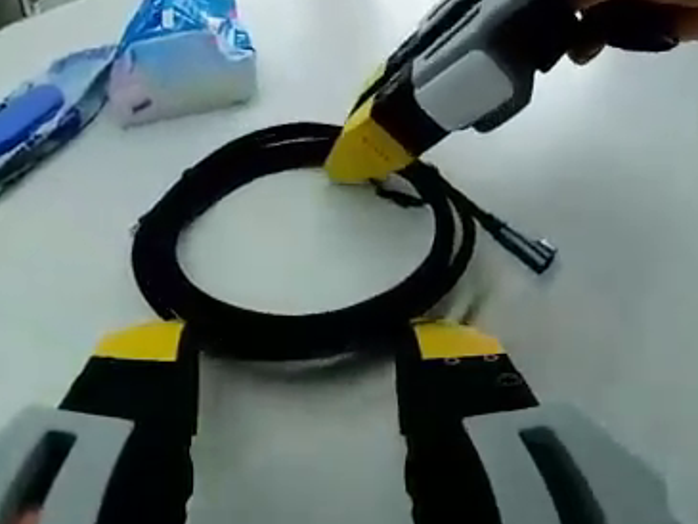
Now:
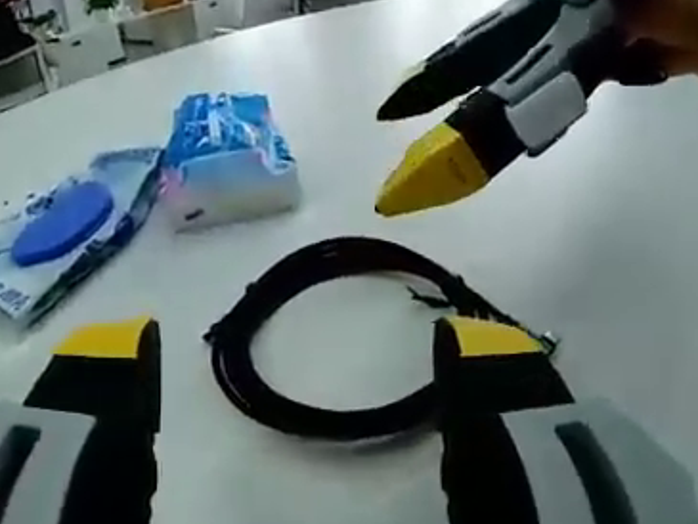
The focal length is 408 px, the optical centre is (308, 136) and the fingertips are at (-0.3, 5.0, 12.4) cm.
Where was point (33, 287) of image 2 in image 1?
out of view
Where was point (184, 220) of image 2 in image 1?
[132, 112]
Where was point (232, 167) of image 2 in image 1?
[183, 50]
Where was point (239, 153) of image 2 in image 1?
[191, 35]
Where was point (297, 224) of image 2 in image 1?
[248, 119]
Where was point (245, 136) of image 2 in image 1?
[201, 21]
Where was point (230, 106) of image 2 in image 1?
out of view
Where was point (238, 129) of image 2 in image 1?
[193, 13]
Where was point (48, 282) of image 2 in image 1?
out of view
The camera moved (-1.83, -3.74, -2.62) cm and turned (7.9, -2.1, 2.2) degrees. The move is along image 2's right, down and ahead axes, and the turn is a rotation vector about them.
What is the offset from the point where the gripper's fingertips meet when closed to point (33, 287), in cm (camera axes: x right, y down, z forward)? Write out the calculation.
Same point in image 1: out of view, so can't triangulate
Depth ≈ 21.4 cm
Right of the camera ≈ -18.5 cm
Down from the camera ≈ 10.2 cm
From the fingertips = (right, down, depth) - fingertips = (-18.5, 10.2, 21.4) - (-0.3, 5.0, 12.4) = (-18.2, 5.2, 9.0) cm
Between the fingers? no
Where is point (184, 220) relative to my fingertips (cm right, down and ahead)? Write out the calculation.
Same point in image 1: (132, 112)
Lens distortion: too large to triangulate
Depth ≈ 28.4 cm
Right of the camera ≈ -9.0 cm
Down from the camera ≈ 6.1 cm
From the fingertips = (right, down, depth) - fingertips = (-9.0, 6.1, 28.4) - (-0.3, 5.0, 12.4) = (-8.7, 1.1, 16.0) cm
Between the fingers? no
